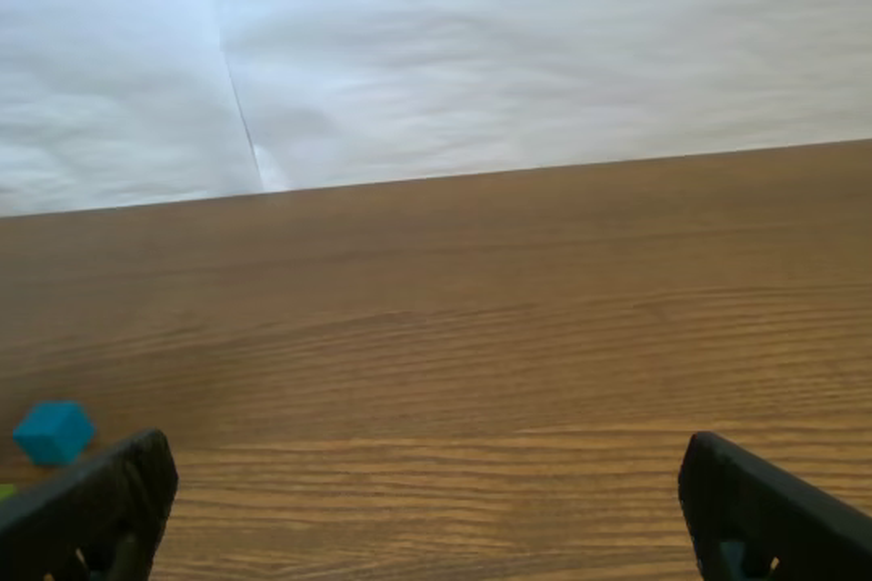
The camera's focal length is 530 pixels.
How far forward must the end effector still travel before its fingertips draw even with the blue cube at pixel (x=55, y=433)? 159 millimetres
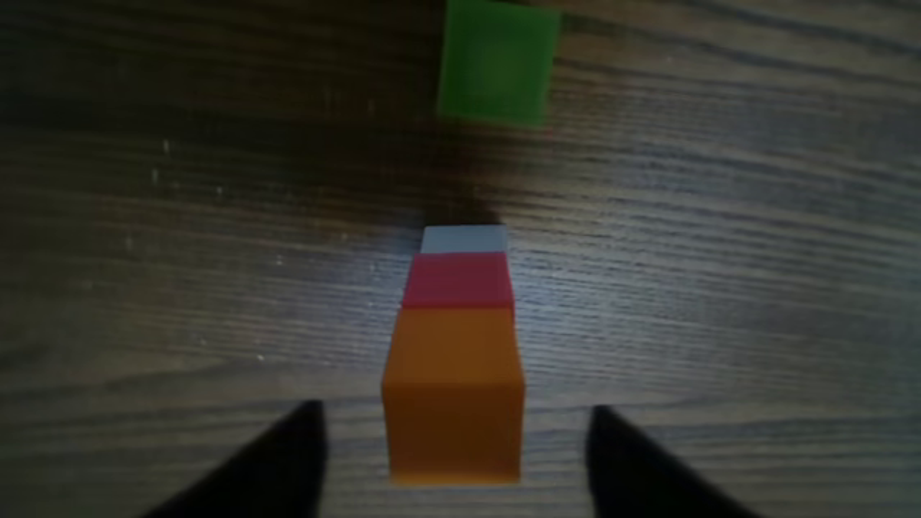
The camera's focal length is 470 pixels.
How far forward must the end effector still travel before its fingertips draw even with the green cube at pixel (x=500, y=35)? 48 millimetres
